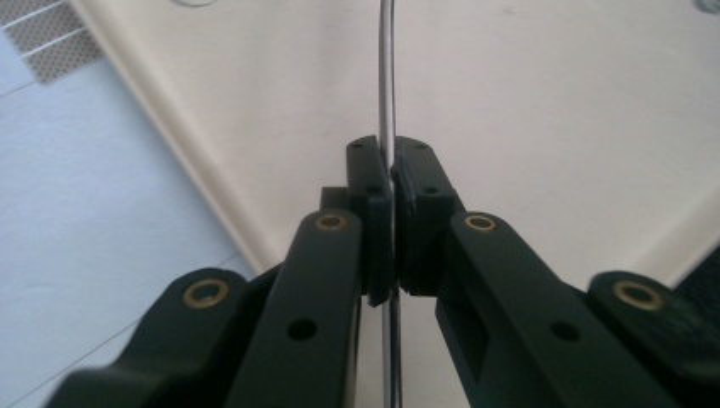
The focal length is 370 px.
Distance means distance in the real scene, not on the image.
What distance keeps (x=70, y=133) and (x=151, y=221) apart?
0.142ft

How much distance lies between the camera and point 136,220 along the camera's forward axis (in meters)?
0.131

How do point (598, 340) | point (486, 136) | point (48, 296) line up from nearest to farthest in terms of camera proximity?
point (598, 340), point (48, 296), point (486, 136)

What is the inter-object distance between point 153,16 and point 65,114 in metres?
0.049

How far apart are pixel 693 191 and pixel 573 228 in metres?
0.068

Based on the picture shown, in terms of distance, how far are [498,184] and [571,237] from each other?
40 millimetres

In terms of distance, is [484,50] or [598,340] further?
[484,50]

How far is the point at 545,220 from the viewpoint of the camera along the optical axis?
0.156 metres

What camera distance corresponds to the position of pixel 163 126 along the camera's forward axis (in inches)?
5.09

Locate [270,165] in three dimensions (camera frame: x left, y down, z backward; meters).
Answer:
(0.034, -0.015, -0.139)

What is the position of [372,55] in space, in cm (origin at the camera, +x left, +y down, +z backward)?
(-0.5, -6.2, -15.3)

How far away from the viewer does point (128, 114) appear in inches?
5.36

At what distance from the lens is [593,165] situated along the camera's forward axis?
16.4 cm

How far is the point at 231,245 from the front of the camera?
136mm

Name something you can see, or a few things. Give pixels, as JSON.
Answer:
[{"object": "narrow steel handle", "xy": [388, 102]}]

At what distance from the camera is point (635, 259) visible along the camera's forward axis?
0.161 metres

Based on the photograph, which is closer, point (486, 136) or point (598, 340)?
point (598, 340)

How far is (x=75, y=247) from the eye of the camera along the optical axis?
126 mm
